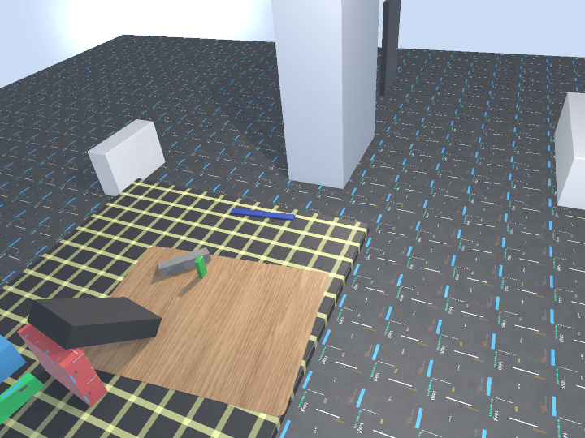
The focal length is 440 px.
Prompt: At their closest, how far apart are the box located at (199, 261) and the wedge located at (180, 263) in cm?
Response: 2.7

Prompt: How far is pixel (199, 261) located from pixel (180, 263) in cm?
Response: 6.5

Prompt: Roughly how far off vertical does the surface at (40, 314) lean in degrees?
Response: 43

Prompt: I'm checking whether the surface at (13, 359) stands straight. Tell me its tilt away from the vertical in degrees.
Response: 0

